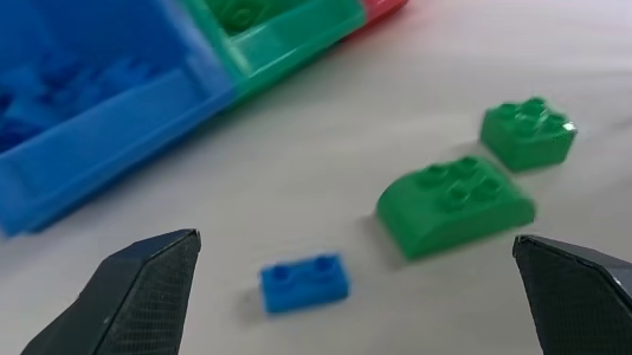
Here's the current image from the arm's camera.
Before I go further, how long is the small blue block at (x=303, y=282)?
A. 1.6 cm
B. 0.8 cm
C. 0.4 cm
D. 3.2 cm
D. 3.2 cm
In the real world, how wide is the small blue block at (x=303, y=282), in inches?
0.7 in
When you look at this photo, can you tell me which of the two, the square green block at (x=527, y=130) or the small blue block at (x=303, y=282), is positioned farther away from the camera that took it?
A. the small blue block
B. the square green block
B. the square green block
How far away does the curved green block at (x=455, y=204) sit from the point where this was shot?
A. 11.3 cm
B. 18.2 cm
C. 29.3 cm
B. 18.2 cm
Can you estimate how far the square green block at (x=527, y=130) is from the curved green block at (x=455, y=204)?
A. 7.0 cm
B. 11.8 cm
A. 7.0 cm
